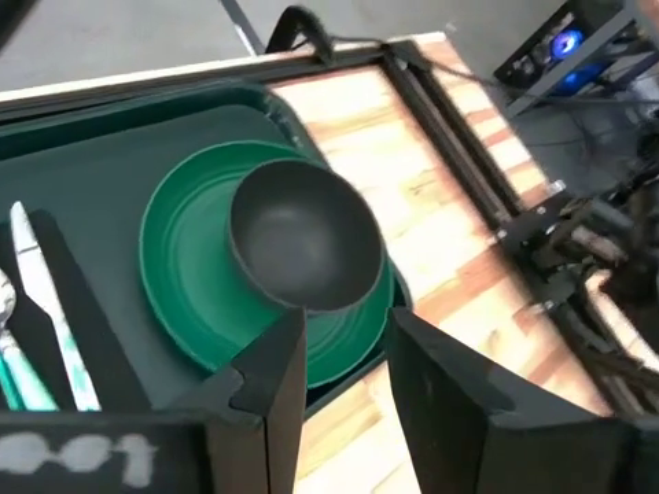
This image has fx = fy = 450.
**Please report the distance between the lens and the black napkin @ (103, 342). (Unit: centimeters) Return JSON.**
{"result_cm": 36.4}

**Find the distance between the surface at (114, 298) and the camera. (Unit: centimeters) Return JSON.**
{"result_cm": 38.4}

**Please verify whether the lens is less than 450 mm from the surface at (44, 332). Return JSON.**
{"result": true}

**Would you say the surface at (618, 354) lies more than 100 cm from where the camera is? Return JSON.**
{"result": false}

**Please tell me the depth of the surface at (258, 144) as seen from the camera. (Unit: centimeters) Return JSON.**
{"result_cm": 47.4}

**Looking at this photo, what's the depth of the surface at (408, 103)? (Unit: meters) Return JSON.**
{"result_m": 0.683}

